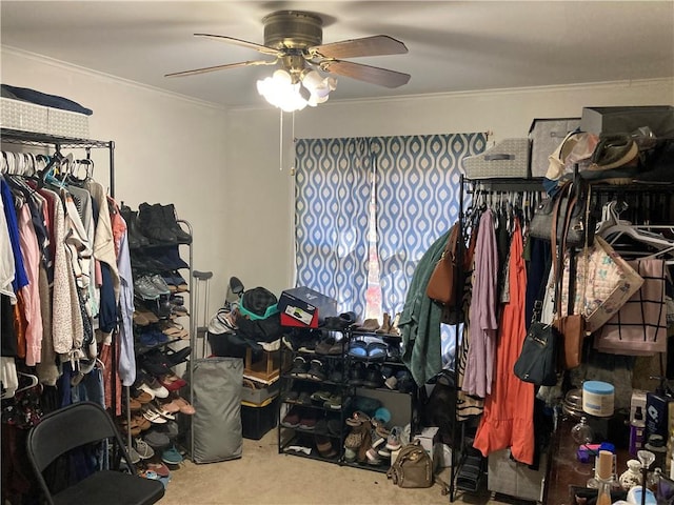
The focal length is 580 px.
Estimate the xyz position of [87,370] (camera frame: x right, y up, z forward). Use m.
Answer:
(-1.14, -0.54, 2.65)

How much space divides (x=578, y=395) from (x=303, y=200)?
2.53 metres

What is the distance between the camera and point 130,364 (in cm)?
294

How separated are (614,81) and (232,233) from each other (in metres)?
2.85

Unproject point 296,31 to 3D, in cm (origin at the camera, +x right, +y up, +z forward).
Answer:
(-16, 85, 223)

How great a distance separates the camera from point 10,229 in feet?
7.38

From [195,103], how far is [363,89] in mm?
1255

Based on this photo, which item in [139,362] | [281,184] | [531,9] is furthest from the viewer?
[281,184]

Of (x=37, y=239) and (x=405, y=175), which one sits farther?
(x=405, y=175)

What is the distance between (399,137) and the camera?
398 centimetres

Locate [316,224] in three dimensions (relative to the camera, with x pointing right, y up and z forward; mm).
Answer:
(-151, 205, 4258)

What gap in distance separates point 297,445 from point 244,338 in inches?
31.6

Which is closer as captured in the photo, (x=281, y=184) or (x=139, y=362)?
(x=139, y=362)

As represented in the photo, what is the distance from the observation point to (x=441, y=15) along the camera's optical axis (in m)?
2.21

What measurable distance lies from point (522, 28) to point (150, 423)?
282 centimetres

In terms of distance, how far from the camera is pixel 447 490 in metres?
3.36

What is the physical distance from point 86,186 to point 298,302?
1542 mm

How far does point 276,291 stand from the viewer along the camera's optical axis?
4.44 m

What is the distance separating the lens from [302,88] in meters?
2.26

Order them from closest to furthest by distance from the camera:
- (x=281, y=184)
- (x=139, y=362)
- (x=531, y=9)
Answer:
1. (x=531, y=9)
2. (x=139, y=362)
3. (x=281, y=184)

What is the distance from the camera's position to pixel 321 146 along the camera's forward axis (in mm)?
4199

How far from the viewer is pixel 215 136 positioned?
14.4ft

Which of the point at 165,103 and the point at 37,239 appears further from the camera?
the point at 165,103
